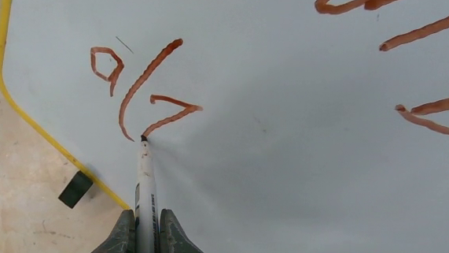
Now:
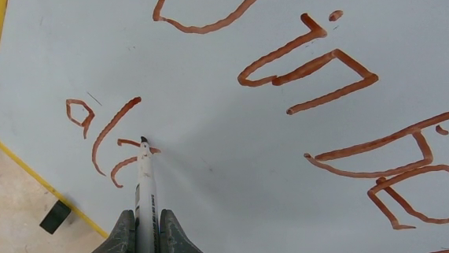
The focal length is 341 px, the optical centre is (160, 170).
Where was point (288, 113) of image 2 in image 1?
[381, 49]
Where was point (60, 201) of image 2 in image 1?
[81, 172]
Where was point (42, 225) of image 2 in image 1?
[60, 198]
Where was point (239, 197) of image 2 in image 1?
[298, 165]
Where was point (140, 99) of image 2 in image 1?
[181, 42]
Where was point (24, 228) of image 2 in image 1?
[42, 201]
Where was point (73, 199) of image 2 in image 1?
[95, 169]
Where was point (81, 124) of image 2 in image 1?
[107, 78]
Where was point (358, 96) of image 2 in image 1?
out of view
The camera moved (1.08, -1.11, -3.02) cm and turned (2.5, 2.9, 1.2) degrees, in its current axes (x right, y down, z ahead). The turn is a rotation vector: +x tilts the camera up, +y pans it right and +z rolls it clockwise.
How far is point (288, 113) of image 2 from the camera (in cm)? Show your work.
Same point in image 1: (381, 49)
Lens distortion: small
Corrected for the turn = (381, 49) rotated by (-2.5, -2.9, -1.2) degrees = (352, 65)
Disparity in x = 352 - 288 = 64 px
Pixels from centre = 352 - 160 = 192 px
Depth = (focal length * move right - pixels from centre * move ahead) / disparity = (341 * 1.08 - 192 * (-3.02)) / 64 = (368.28 - (-579.84)) / 64 = 948.12 / 64 = 14.8 cm
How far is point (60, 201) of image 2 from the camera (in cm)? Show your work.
Same point in image 1: (81, 172)
Lens distortion: small
Corrected for the turn = (81, 172) rotated by (-2.5, -2.9, -1.2) degrees = (63, 189)
Disparity in y = 189 - 201 = -12 px
Pixels from centre = 189 - 170 = 19 px
Depth = (focal length * move down - pixels from centre * move ahead) / disparity = (341 * (-1.11) - 19 * (-3.02)) / (-12) = (-378.51 - (-57.38)) / (-12) = -321.13 / (-12) = 26.8 cm
